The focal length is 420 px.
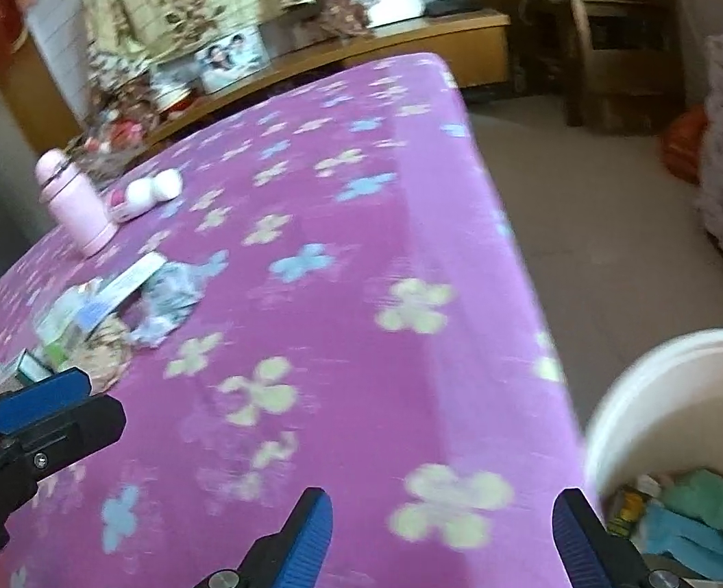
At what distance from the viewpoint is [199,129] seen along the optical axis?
145.3cm

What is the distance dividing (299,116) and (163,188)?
0.681 ft

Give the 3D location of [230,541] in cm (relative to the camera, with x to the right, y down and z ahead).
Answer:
(-6.3, 10.5, 16.0)

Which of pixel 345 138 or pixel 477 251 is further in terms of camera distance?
pixel 345 138

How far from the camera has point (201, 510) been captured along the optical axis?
0.176 metres

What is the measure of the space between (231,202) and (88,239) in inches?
10.56

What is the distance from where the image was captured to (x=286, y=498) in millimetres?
166

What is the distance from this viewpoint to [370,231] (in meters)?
0.283

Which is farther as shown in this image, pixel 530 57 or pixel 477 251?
pixel 530 57

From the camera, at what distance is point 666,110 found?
103.2cm

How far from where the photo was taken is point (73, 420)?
0.119 meters

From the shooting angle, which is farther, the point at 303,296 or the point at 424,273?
the point at 303,296

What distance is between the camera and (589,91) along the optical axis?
1.065 m

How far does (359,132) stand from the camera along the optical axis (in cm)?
43.4

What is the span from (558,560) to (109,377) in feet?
0.983

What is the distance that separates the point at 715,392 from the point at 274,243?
0.374 meters

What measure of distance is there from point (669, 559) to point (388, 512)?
363 mm

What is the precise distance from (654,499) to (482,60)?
1.381 m

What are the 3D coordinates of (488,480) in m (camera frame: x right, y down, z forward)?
(0.047, 0.069, 0.142)

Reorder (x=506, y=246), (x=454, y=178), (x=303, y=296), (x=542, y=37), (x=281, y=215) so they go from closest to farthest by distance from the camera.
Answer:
(x=506, y=246) < (x=303, y=296) < (x=454, y=178) < (x=281, y=215) < (x=542, y=37)

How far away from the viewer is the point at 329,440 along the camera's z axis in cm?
17.9

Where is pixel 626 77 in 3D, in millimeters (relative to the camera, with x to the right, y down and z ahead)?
(753, -730, 1005)

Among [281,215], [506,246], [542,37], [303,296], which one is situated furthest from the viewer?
[542,37]
